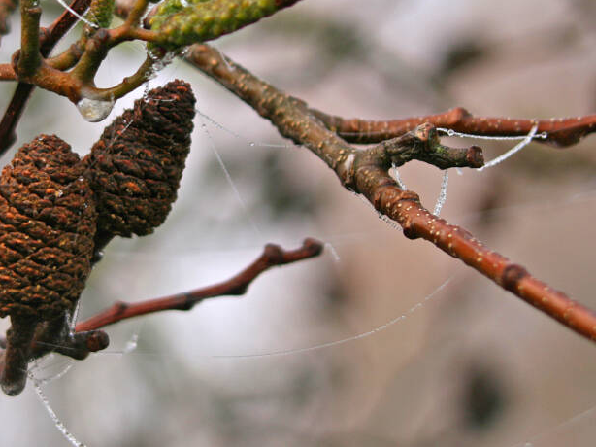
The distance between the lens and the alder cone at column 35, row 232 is 10 cm.
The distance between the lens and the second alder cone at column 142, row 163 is 11 cm.
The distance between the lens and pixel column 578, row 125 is 11 cm.
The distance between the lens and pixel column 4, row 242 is 11 cm.
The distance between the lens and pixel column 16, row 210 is 11 cm.
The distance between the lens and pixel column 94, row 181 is 11 cm.
